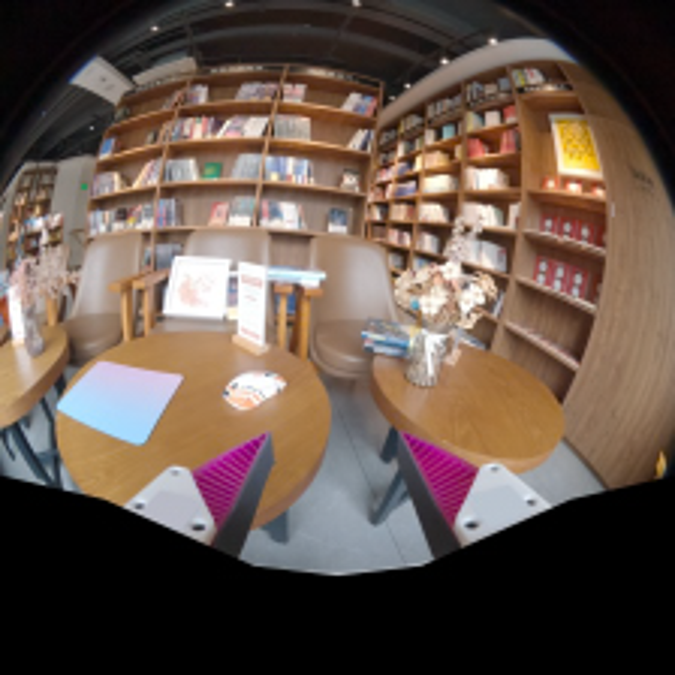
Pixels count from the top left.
Q1. Depth to the point at (311, 558), please.
A1. I'd estimate 0.571 metres.

Q2. Distance between the point at (296, 513) and the point at (375, 266) please
A2. Close to 1.175 metres.

Q3. How much distance separates the camera from the point at (296, 513)?
A3. Depth: 0.736 metres.

Q4. Which is further into the scene, the point at (375, 266) or the point at (272, 224)?
A4. The point at (272, 224) is the more distant one.

Q5. Can you see whether the point at (272, 290) or the point at (326, 435) is farther from the camera?
A5. The point at (272, 290) is further away.

